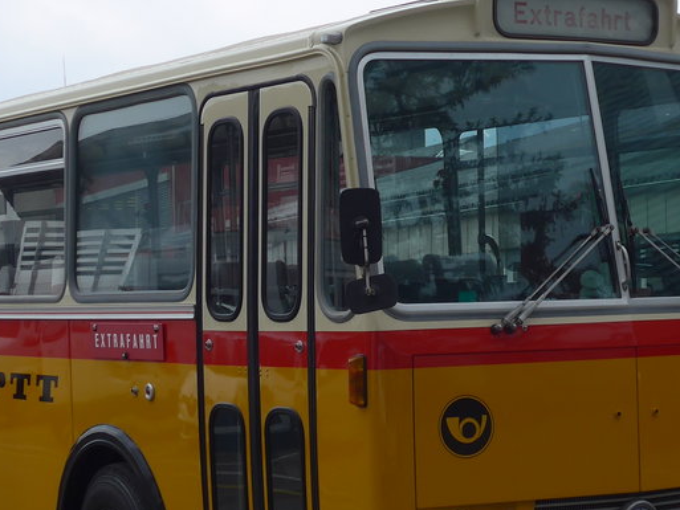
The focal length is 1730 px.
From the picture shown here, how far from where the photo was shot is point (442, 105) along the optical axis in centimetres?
681

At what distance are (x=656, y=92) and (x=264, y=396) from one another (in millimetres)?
2106

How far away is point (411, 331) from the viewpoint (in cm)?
649

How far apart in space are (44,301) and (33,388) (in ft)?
1.52

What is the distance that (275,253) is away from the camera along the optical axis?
7.10m

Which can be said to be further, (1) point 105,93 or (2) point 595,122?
(1) point 105,93

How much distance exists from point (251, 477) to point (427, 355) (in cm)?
107

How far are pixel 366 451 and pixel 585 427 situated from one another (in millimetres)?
952

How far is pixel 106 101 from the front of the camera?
8.46 meters

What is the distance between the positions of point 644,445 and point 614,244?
82 centimetres

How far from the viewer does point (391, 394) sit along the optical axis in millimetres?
6446

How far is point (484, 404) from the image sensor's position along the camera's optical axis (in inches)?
260

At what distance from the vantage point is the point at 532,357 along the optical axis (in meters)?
6.71

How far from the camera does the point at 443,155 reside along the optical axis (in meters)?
6.73

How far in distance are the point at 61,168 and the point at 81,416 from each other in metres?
1.28

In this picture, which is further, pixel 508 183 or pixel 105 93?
pixel 105 93

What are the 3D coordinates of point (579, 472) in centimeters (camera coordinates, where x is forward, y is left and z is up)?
(679, -94, -85)

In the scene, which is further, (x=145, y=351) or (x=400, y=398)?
(x=145, y=351)

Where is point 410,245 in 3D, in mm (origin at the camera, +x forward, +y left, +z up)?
(6628, -269, 35)

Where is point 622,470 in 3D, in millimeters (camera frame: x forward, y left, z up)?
(6880, -1125, -861)

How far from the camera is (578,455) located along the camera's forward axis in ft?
22.3
